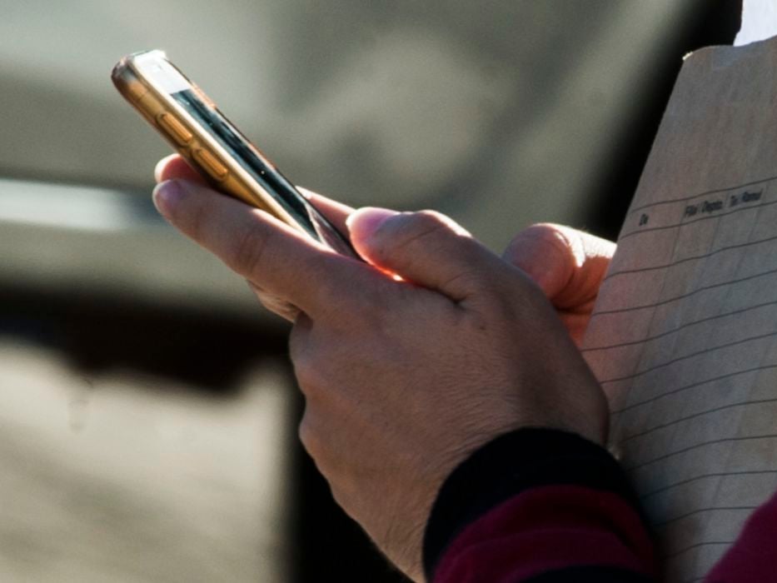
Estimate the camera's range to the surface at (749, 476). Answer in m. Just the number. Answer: 0.692
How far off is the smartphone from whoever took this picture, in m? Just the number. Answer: 0.769
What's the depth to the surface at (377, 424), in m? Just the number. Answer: 0.732
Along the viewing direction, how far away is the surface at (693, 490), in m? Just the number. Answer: 0.707
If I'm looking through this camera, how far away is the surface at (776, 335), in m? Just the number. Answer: 0.704
